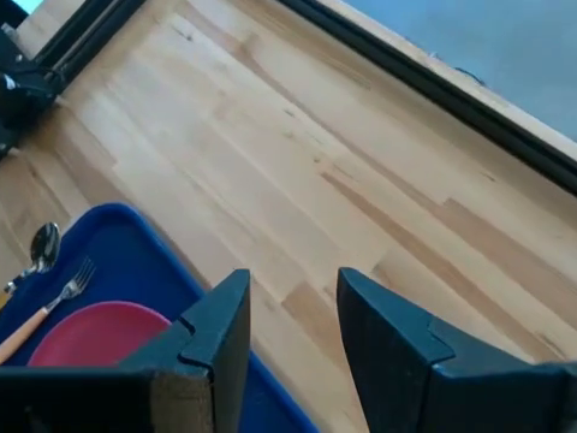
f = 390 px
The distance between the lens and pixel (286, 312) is 0.425 m.
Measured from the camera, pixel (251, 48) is 0.515 m away.
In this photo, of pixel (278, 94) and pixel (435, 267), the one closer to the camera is pixel (435, 267).
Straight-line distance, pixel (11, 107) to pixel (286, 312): 0.495 m.
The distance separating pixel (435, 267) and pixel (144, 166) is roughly 0.376 m.
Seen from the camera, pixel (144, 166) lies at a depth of 0.511 m.
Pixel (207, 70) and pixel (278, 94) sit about 0.113 m from each other.
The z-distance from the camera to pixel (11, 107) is 0.540 m.
